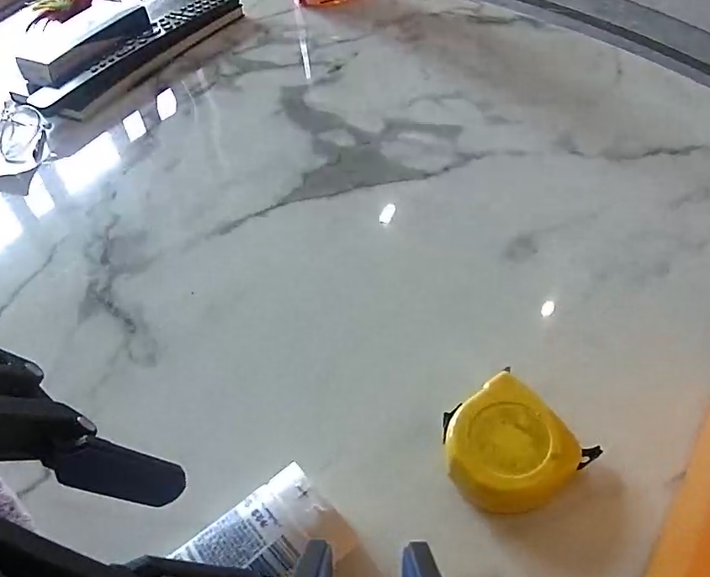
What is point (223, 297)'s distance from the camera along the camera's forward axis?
338mm

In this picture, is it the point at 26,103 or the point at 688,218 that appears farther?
the point at 26,103

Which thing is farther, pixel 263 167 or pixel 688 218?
pixel 263 167

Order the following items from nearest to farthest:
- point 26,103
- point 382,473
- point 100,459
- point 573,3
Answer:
point 100,459 → point 382,473 → point 26,103 → point 573,3

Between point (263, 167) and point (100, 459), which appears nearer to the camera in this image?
point (100, 459)

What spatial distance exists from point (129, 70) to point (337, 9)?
20.4 centimetres

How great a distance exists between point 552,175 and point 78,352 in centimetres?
30.0

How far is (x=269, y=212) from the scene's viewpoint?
1.247ft

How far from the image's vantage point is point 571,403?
27.4 centimetres

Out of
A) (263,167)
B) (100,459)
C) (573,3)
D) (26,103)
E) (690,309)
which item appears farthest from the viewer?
(573,3)

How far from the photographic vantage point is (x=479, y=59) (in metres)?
0.487

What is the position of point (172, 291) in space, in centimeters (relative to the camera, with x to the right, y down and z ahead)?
(-10.3, -0.1, 34.6)

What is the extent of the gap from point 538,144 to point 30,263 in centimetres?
34.4

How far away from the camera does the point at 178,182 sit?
41.4 centimetres

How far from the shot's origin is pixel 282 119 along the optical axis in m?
0.449

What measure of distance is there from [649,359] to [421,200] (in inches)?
6.34

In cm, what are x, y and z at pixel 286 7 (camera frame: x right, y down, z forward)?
(-6.9, -29.0, 59.7)

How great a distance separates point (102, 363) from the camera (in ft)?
1.042

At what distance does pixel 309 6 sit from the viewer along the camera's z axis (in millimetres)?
590

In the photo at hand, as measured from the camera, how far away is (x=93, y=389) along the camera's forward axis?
0.307 m

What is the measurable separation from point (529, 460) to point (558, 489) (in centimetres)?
1.7

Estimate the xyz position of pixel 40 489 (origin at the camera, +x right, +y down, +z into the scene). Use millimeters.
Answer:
(-156, 92, 272)

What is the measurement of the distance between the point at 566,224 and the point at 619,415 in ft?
0.415
